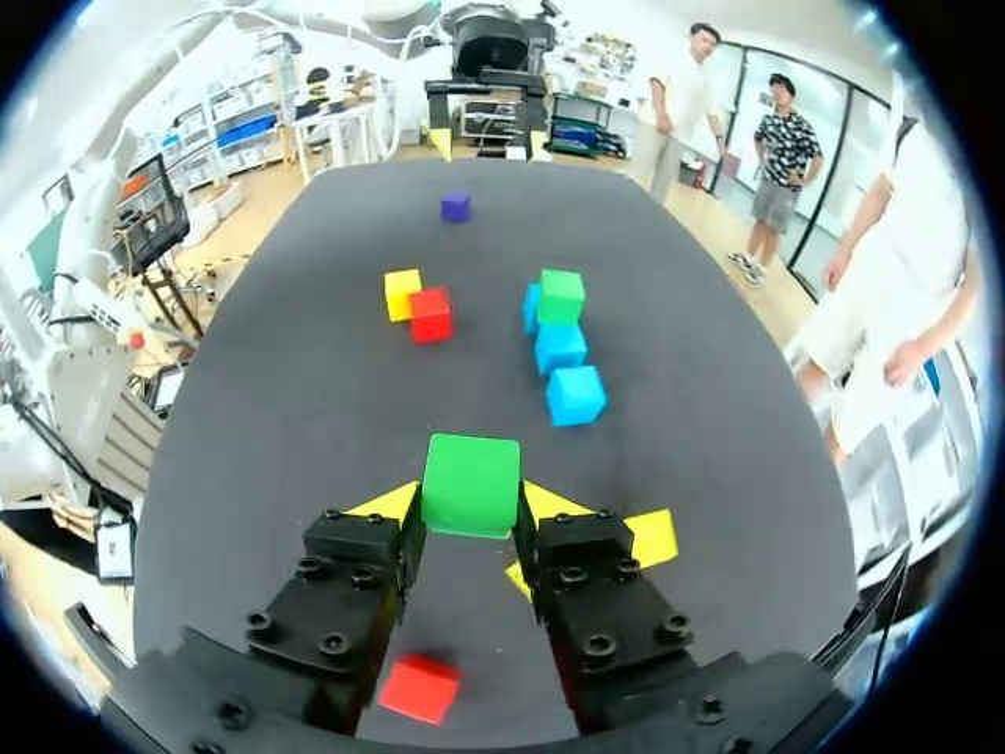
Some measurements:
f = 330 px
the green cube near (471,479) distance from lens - 9.4 cm
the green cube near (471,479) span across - 2.9 cm
